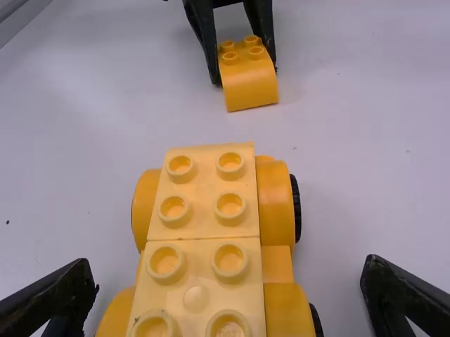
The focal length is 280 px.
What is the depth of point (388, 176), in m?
0.126
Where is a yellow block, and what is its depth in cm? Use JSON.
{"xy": [246, 64], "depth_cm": 16.4}
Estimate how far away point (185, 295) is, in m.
0.064
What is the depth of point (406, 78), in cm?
16.9
